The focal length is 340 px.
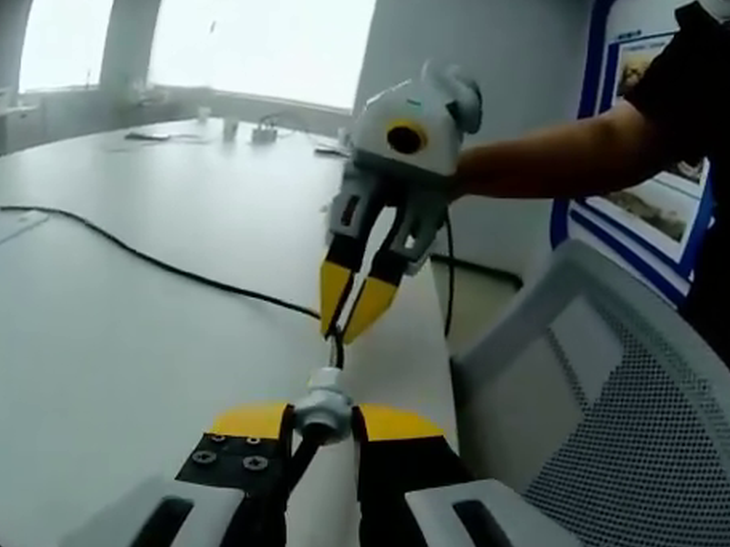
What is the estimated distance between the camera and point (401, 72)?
2.01 m

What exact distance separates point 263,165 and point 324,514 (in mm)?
863

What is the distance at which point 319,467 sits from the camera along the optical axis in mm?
192

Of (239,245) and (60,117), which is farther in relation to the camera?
(60,117)

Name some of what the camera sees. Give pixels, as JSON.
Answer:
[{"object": "grey mesh chair", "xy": [637, 443]}]

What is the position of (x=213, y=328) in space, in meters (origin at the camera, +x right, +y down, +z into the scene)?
(-0.133, 0.051, 0.278)

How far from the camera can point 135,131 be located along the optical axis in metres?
1.03

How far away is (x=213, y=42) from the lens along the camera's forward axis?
1.98 meters

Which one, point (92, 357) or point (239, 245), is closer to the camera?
point (92, 357)

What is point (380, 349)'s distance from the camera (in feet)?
1.04

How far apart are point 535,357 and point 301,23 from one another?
8.360 ft

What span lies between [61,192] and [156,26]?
2645mm

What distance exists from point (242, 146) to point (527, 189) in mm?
1029

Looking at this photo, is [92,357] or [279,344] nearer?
[92,357]

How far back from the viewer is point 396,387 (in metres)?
0.28

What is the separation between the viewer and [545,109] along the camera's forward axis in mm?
1999

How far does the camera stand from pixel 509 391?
263 millimetres

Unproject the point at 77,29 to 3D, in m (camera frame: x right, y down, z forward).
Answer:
(-2.785, -2.443, 1.751)
